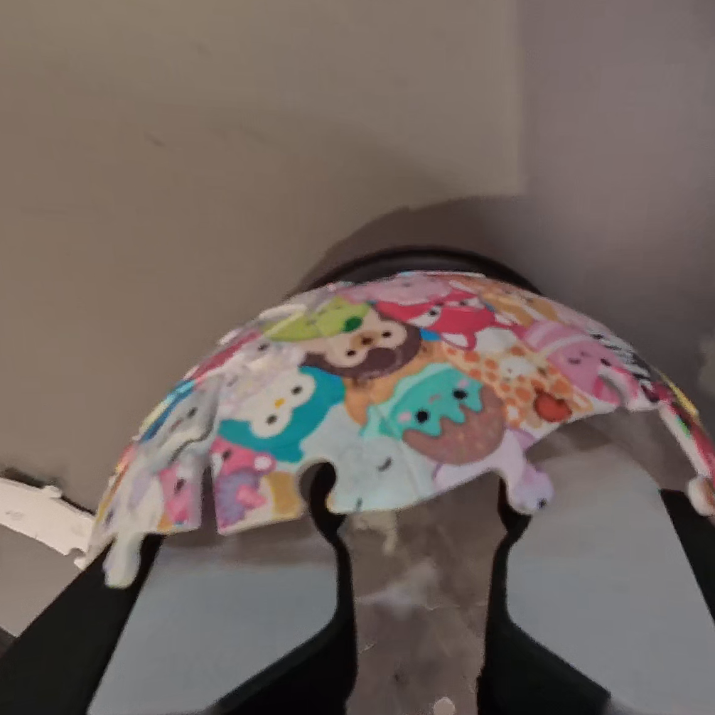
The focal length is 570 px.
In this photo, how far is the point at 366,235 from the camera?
5.90 inches

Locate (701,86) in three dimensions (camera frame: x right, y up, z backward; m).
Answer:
(0.076, 0.058, -0.126)

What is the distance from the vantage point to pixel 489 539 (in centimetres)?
16.2

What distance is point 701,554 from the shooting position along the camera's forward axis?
72 mm

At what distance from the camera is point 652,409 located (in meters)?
0.083

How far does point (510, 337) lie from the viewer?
82 millimetres

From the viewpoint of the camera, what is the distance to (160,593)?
7.6 cm

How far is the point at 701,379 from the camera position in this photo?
17.1 cm

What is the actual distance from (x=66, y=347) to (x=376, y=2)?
0.119m

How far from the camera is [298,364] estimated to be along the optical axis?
0.083 metres

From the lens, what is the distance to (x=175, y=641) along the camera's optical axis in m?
0.068

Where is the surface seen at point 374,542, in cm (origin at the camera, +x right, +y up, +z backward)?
(0.6, -6.1, -17.7)

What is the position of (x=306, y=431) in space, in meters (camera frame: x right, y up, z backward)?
(-0.006, -0.010, -0.075)
